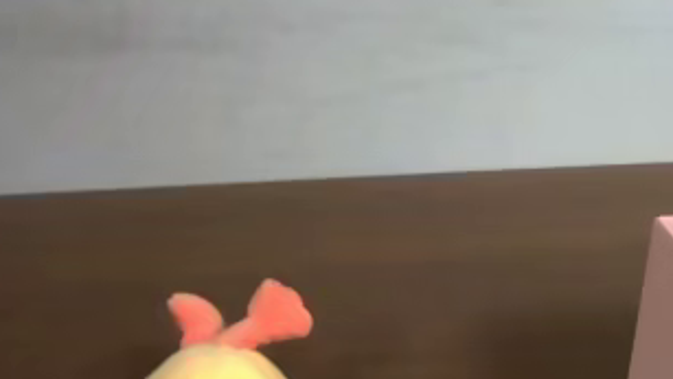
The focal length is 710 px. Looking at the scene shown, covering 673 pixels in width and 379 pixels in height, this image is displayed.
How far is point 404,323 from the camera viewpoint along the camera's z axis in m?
0.427

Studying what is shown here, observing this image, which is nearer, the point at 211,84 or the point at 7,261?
the point at 7,261

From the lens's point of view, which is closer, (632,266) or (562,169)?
(632,266)

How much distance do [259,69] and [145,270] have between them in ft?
0.621

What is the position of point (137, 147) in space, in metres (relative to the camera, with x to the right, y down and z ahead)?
(-0.158, -0.032, 0.629)

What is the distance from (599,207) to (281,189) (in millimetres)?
263

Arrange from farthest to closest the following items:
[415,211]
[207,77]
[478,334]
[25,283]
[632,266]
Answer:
[207,77]
[415,211]
[25,283]
[632,266]
[478,334]

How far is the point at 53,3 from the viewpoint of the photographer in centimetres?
58.8

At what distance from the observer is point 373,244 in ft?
1.709

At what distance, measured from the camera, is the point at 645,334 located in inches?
12.76

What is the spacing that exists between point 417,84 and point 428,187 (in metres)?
0.086

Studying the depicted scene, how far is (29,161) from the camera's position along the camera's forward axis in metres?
0.635

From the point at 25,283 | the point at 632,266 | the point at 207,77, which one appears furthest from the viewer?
the point at 207,77

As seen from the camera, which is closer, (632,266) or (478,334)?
(478,334)

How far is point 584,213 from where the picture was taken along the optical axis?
1.771 ft

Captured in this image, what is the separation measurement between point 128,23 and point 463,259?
12.38 inches

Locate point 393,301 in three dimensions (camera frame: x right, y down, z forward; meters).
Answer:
(0.037, 0.071, 0.449)

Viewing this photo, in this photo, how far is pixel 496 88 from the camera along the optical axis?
1.972 feet

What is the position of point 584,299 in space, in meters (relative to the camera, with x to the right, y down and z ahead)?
(0.157, 0.069, 0.431)

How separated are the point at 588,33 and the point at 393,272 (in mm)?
273

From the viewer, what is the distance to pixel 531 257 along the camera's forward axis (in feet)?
1.584

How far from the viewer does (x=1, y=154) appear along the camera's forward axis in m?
0.635

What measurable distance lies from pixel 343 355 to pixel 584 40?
0.349m
